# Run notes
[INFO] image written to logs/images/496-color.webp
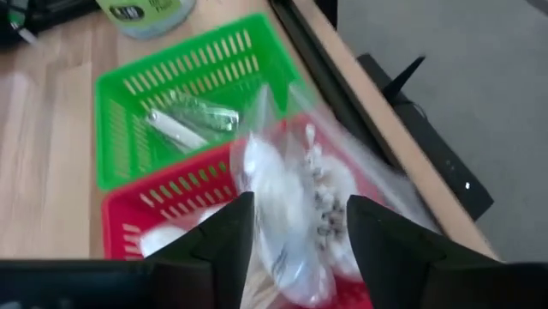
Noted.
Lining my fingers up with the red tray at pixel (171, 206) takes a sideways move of eighty-four millimetres to the left.
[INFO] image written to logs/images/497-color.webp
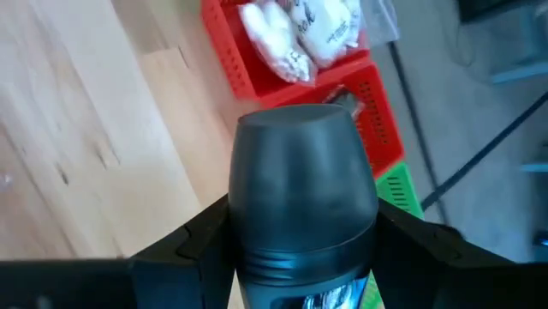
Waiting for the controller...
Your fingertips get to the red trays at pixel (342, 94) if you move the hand sixty-five millimetres to the right, ten millimetres up and two hundred twenty millimetres forward.
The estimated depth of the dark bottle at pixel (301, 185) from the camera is seventy-three millimetres.
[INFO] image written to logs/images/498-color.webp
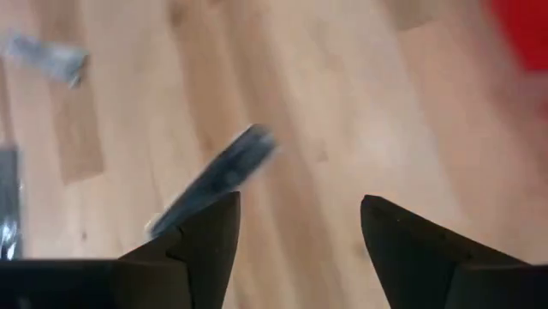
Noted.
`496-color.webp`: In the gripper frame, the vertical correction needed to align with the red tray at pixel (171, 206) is forty-seven millimetres down.
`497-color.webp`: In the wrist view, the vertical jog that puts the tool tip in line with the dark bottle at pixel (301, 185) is twenty-three millimetres up.
